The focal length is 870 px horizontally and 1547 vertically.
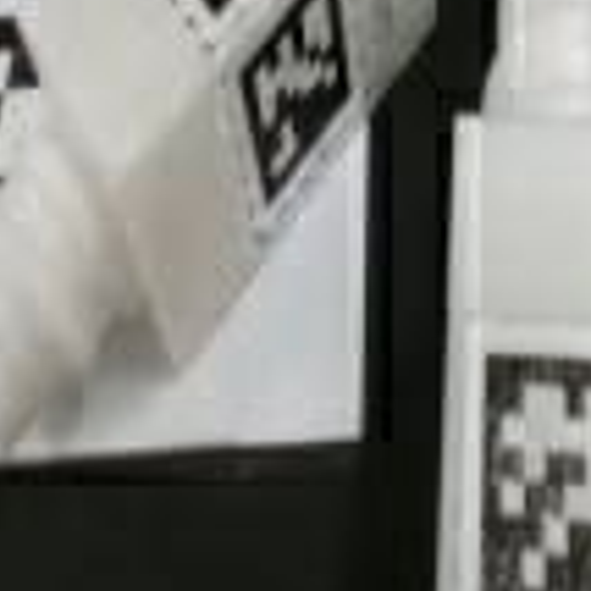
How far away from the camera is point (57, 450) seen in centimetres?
15.3

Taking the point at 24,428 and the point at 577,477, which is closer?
the point at 577,477

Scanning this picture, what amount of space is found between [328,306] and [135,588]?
0.04 meters

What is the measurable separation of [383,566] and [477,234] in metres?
0.04

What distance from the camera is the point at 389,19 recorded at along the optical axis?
0.16 m

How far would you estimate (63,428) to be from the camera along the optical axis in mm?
155

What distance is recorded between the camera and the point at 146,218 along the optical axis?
13.8cm

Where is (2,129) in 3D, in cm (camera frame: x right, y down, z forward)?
(-5.7, -1.9, 18.1)

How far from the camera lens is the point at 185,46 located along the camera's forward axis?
0.14 metres

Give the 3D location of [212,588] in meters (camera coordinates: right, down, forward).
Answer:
(-0.013, 0.026, 0.140)

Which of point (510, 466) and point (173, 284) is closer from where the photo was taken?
point (510, 466)

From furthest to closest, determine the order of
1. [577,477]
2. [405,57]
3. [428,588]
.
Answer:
[405,57], [428,588], [577,477]

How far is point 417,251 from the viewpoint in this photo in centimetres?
15.3

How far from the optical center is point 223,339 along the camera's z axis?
0.506 feet

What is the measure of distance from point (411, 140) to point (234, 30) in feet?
0.13

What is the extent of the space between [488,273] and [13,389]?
0.07m

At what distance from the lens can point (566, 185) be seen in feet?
0.37

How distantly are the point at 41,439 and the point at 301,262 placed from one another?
0.05 metres

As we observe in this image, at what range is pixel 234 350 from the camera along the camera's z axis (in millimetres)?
153

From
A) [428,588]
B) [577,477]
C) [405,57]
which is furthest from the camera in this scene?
[405,57]

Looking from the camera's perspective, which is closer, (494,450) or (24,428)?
(494,450)

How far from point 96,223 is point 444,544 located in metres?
0.07

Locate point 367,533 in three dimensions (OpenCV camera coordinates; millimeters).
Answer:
(11, 21, 137)
